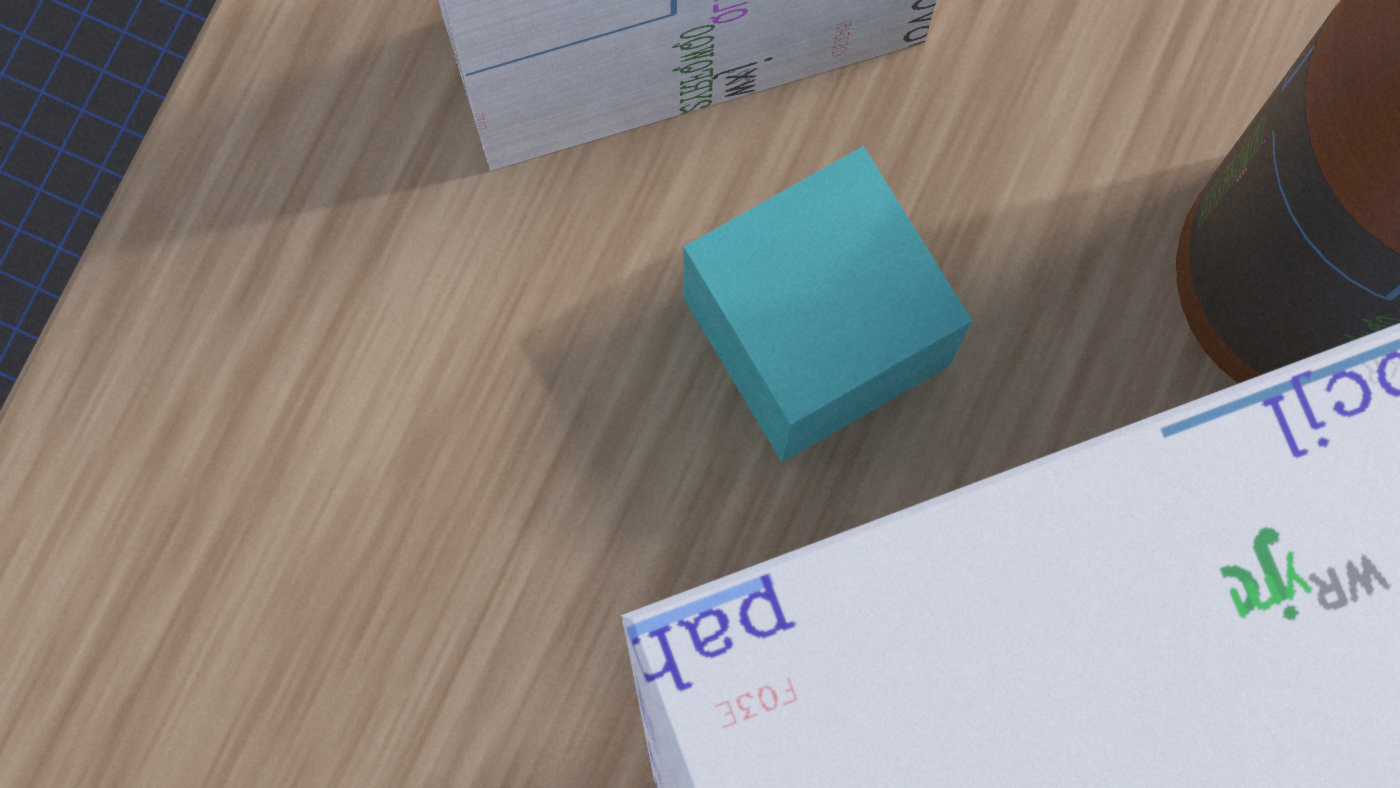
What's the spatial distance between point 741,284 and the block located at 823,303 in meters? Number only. 0.017
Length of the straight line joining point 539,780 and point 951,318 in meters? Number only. 0.131
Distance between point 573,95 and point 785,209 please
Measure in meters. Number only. 0.052
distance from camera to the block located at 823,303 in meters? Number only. 0.496
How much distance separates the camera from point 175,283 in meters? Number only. 0.539
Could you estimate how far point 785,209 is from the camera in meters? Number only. 0.500
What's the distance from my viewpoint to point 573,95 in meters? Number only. 0.513
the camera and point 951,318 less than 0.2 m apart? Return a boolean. false
